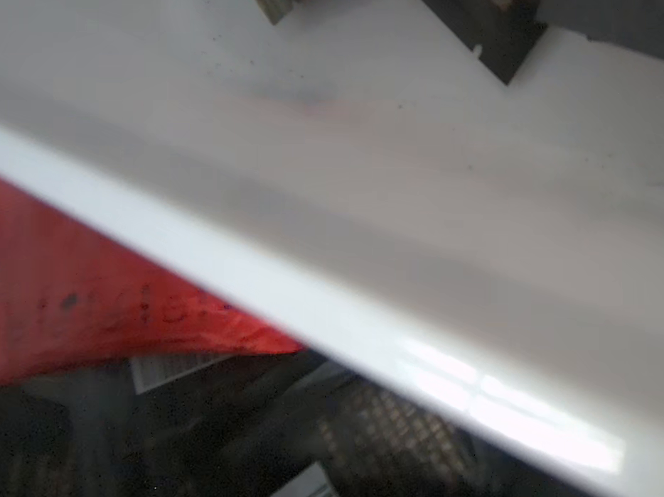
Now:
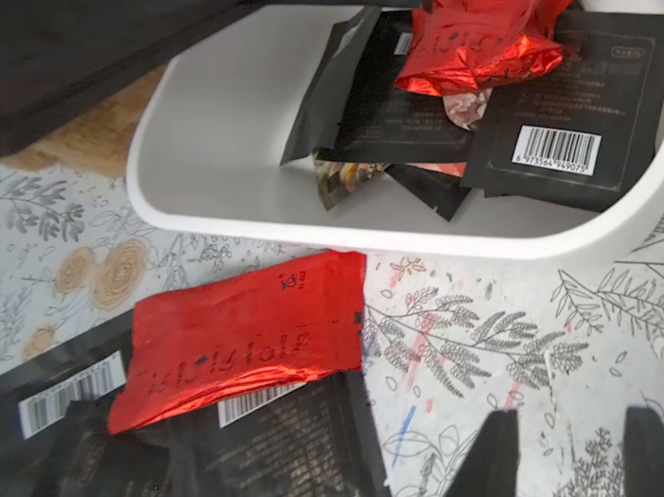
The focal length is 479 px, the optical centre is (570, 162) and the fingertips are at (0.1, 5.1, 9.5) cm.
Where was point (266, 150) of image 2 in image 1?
out of view
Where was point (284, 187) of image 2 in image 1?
out of view
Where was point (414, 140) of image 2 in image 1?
out of view
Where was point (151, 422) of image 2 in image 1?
[21, 380]
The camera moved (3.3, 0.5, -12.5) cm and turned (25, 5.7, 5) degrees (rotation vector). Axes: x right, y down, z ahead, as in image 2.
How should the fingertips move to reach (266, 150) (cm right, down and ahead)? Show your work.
In image 1: out of view, so can't triangulate
Estimated depth ≈ 26.6 cm
Right of the camera = (x − centre x) × depth ÷ focal length = (266 − 570) × 26.6 ÷ 479 = -16.9 cm
Down from the camera = (y − centre y) × depth ÷ focal length = (150 − 162) × 26.6 ÷ 479 = -0.7 cm
From the fingertips = (right, down, depth) − fingertips = (-16.9, -0.7, 26.6) − (0.1, 5.1, 9.5) = (-17.0, -5.8, 17.1) cm
If I closed now, would that point be between the fingertips? no
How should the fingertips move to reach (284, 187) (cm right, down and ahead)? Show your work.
In image 1: out of view, so can't triangulate
Estimated depth ≈ 26.0 cm
Right of the camera ≈ -15.5 cm
Down from the camera ≈ 1.2 cm
From the fingertips = (right, down, depth) − fingertips = (-15.5, 1.2, 26.0) − (0.1, 5.1, 9.5) = (-15.6, -3.9, 16.5) cm
If I closed now, would that point be between the fingertips? no
